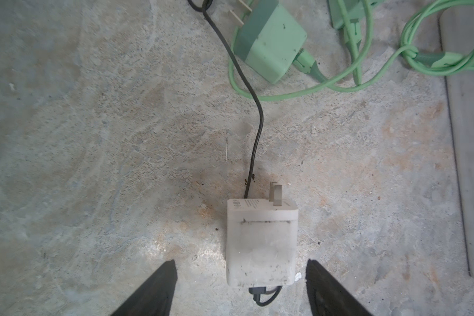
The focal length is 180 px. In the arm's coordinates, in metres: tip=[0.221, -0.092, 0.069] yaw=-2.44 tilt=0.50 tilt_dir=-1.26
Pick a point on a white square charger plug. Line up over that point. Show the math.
White square charger plug: pixel (261, 240)
Spot straight below the gripper: (230, 243)
Gap right in the image ≈ 0.022 m
Gap up in the image ≈ 0.001 m
Image right, in the arm's axes = (cos(yaw), sin(yaw)) = (cos(-2.44), sin(-2.44)) = (-0.764, -0.645)
Image up, in the arm's axes = (-sin(yaw), cos(yaw)) = (0.645, -0.764)
Move = gap right × image right + gap up × image up = 0.022 × (-0.764, -0.645) + 0.001 × (0.645, -0.764) = (-0.016, -0.015) m
Target = tip + move = (0.221, -0.092) + (-0.016, -0.015) = (0.205, -0.107) m
Length of the move = √((-0.016)² + (-0.015)²) = 0.022 m
Lined up before moving (within 0.02 m)? 0.022 ≥ 0.02, so no
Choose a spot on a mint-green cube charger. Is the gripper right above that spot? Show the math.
Mint-green cube charger: pixel (270, 43)
Spot straight below the gripper: (230, 243)
Gap right in the image ≈ 0.032 m
Gap up in the image ≈ 0.138 m
Image right, in the arm's axes = (cos(yaw), sin(yaw)) = (cos(-2.44), sin(-2.44)) = (-0.764, -0.645)
Image up, in the arm's axes = (-sin(yaw), cos(yaw)) = (0.645, -0.764)
Move = gap right × image right + gap up × image up = 0.032 × (-0.764, -0.645) + 0.138 × (0.645, -0.764) = (0.065, -0.126) m
Target = tip + move = (0.221, -0.092) + (0.065, -0.126) = (0.286, -0.218) m
Length of the move = √(0.065² + (-0.126)²) = 0.142 m
Lined up (within 0.02 m)? 0.142 ≥ 0.02, so no
